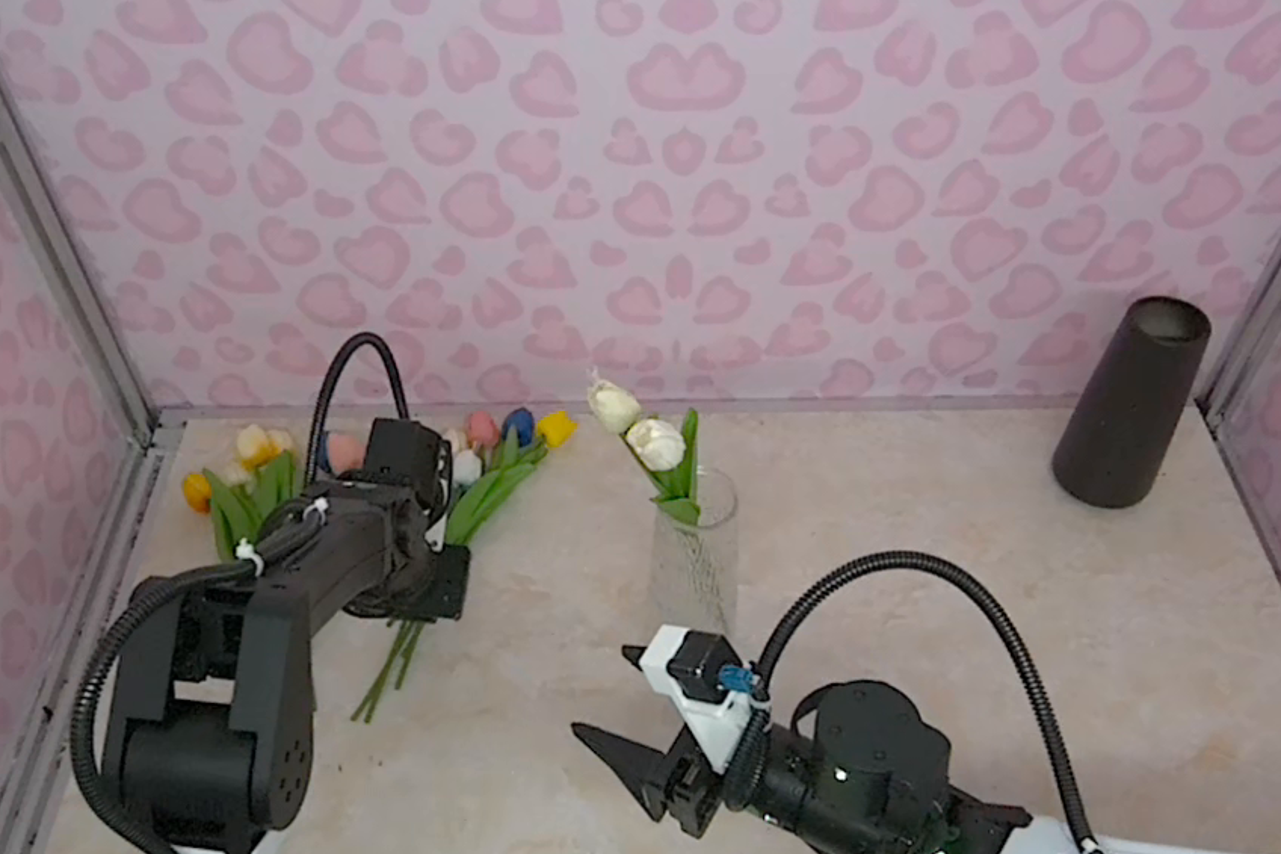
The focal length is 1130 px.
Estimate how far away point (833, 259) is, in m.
1.124
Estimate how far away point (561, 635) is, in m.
1.052
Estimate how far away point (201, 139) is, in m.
1.012
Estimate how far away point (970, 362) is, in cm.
122.8
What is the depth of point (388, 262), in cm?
111.7
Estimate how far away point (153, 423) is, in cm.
124.1
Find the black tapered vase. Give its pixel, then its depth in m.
(1118, 434), 1.100 m
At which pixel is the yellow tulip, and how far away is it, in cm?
(550, 434), 117.6 cm
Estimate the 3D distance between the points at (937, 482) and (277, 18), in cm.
76.3
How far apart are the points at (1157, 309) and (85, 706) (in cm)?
93.4
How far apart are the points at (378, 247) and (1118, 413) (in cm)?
74.0
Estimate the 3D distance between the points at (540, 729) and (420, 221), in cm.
49.3
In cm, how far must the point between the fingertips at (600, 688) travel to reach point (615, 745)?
5.9
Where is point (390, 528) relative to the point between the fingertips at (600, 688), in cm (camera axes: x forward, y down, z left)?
2.9, -10.6, 14.5
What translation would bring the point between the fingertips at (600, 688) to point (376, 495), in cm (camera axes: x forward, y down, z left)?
3.1, -12.9, 15.5
